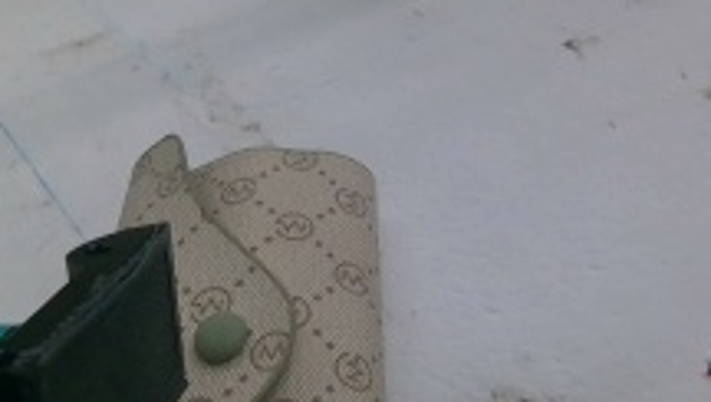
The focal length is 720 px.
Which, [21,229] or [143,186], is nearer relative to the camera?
[143,186]

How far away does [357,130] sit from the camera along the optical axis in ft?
0.74

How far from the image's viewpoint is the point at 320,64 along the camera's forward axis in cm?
25.2

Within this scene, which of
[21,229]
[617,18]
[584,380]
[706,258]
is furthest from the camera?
[617,18]

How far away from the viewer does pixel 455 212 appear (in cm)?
19.7

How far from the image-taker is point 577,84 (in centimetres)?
23.6

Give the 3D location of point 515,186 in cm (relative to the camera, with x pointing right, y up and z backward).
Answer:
(4.6, 0.4, -20.3)

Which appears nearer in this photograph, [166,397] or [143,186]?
[166,397]

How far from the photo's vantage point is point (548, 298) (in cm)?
17.4

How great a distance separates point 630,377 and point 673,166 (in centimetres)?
7.6

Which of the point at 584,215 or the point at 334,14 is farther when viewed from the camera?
the point at 334,14

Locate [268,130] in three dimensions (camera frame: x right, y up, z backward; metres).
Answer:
(-0.027, 0.022, -0.227)

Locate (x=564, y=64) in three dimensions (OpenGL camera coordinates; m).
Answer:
(0.071, 0.046, -0.244)

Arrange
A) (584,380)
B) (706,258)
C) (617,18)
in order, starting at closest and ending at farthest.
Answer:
(584,380) → (706,258) → (617,18)

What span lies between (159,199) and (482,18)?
0.500ft

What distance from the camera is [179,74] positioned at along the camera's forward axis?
0.828 feet

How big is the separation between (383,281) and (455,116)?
0.07m

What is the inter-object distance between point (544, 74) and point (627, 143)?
4.1 centimetres

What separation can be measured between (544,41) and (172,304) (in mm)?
195

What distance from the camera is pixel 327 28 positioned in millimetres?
268

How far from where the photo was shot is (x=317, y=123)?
22.9cm

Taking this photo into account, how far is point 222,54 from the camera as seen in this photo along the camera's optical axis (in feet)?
0.85

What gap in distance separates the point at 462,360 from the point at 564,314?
0.03m
